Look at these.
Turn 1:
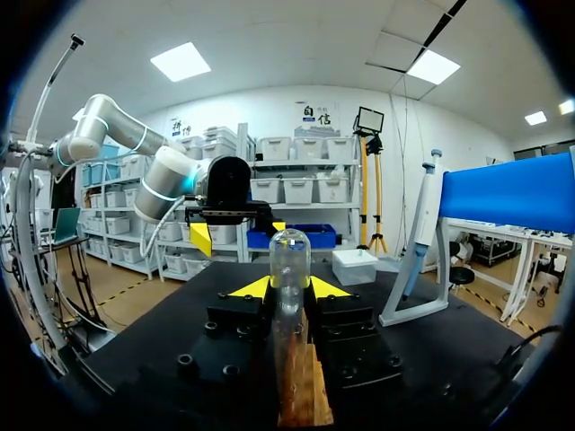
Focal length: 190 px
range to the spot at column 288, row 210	234 centimetres.
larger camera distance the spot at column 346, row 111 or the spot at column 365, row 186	The spot at column 346, row 111.
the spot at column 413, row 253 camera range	26 centimetres.
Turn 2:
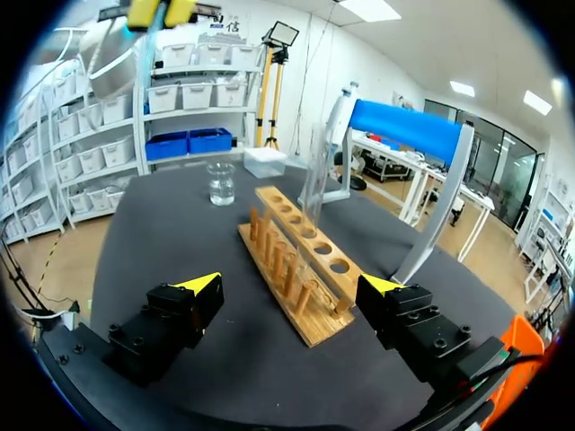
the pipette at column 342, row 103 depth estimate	33 centimetres.
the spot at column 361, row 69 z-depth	255 centimetres.
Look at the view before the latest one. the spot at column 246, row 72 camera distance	190 centimetres.
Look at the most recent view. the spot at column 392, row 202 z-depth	244 centimetres.
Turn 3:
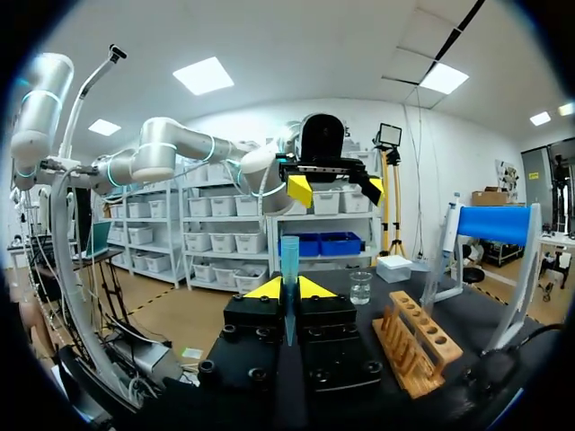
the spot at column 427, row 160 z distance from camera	228 centimetres.
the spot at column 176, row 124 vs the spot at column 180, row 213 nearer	The spot at column 176, row 124.
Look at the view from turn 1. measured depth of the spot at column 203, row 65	159 centimetres.
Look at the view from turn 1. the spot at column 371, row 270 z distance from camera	46 centimetres.
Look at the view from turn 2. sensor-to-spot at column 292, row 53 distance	192 centimetres.
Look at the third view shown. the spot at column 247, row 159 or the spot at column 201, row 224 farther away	The spot at column 201, row 224.
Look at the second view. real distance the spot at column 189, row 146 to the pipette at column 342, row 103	157 centimetres.
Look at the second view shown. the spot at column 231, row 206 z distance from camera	42 centimetres.
